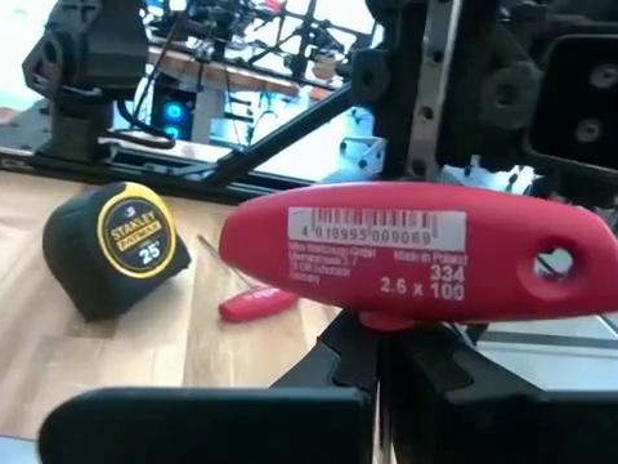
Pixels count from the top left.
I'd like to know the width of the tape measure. approx. 8 cm
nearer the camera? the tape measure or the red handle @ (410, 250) the red handle
